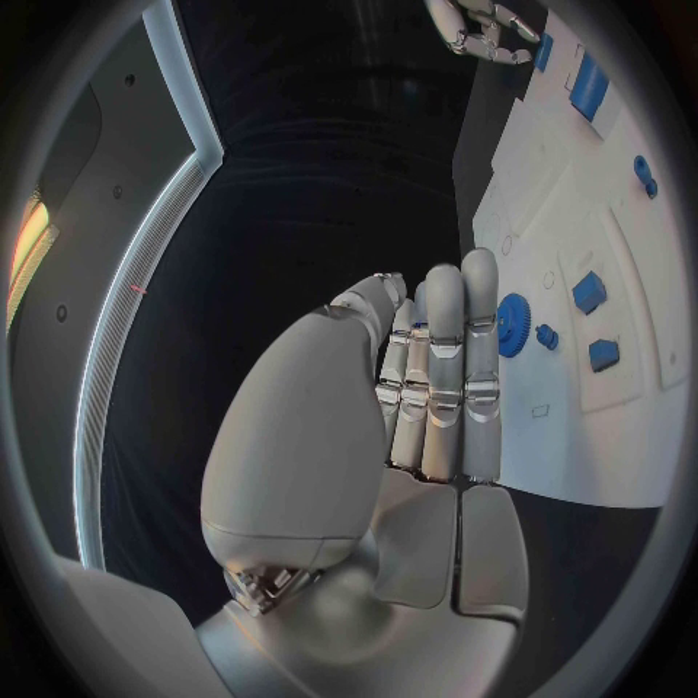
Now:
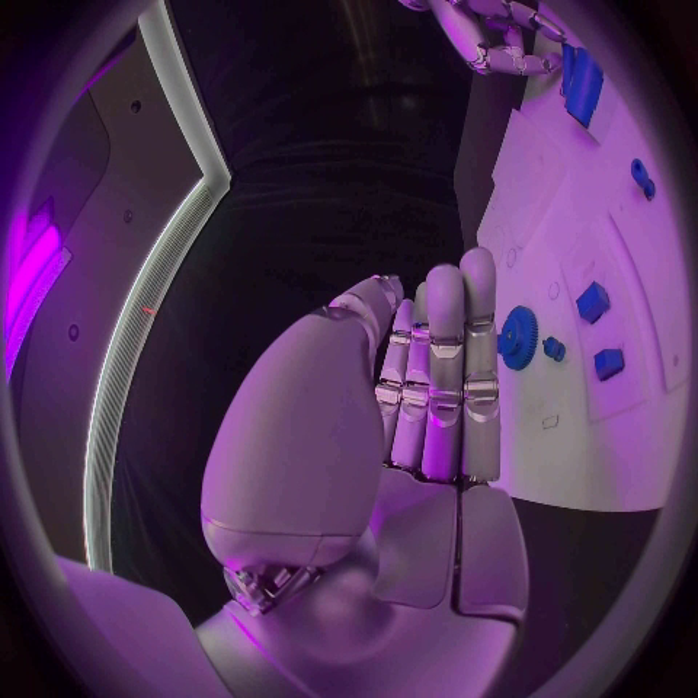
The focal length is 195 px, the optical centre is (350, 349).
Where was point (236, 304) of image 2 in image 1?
[226, 282]
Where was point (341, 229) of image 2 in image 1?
[335, 208]
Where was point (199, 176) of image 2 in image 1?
[191, 150]
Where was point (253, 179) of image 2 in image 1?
[247, 155]
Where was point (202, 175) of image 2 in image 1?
[194, 149]
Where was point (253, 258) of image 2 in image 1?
[245, 235]
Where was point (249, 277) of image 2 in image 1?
[240, 254]
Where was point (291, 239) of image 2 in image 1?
[284, 216]
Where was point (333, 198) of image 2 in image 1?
[328, 177]
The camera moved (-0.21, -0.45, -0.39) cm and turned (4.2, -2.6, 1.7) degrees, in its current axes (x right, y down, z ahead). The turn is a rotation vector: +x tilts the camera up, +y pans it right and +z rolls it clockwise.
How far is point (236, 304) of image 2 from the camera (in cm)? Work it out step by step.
Match in image 1: (226, 282)
Lens distortion: too large to triangulate
Depth ≈ 82.2 cm
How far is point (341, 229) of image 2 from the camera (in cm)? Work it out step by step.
Match in image 1: (335, 208)
Lens distortion: too large to triangulate
Depth ≈ 85.1 cm
